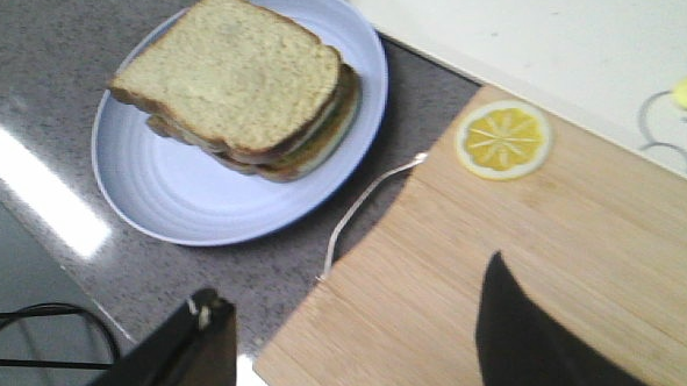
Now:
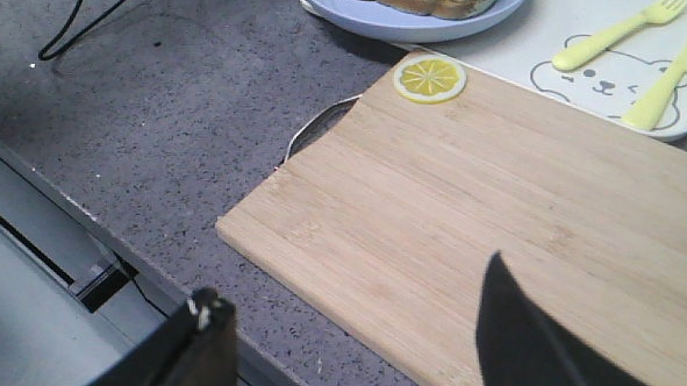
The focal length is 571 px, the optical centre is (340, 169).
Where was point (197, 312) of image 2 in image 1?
on the gripper
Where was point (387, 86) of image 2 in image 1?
[448, 153]
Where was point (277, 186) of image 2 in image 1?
[317, 312]
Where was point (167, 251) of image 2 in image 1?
out of view
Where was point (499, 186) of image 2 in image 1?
[590, 320]
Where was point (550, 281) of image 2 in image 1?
out of view
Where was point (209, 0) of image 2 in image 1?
hidden
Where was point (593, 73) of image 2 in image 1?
out of view
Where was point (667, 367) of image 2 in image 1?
out of view
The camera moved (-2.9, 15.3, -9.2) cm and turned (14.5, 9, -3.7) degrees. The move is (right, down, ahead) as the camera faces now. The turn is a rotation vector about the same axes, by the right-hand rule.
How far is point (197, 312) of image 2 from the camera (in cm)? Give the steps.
In image 1: it moves with the camera, so can't triangulate
Estimated depth ≈ 10.0 cm
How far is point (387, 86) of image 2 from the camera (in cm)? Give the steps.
In image 1: (448, 153)
Lens distortion: small
Corrected for the turn = (448, 153) rotated by (-14.5, -9, 3.7) degrees = (354, 303)
Parallax in y = 303 - 86 = 217 px
Pixels from centre = 303 - 169 = 134 px
Depth = (focal length · move down - pixels from centre · move ahead) / parallax = (571 · 15.3 - 134 · (-9.2)) / 217 = (8736.3 - (-1232.8)) / 217 = 9969.1 / 217 = 45.9 cm
